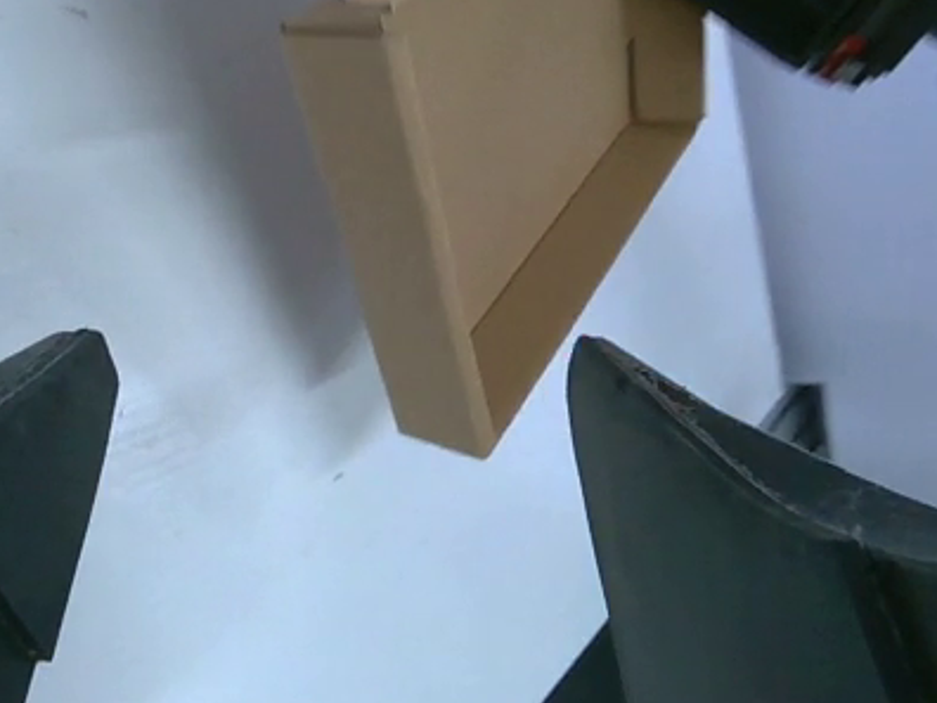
1. The box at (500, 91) sits on which side of the fingers, left or right?
Right.
2. What's the along-axis gap between the gripper tips and the box? Answer in centimetres.
About 14.1 centimetres.
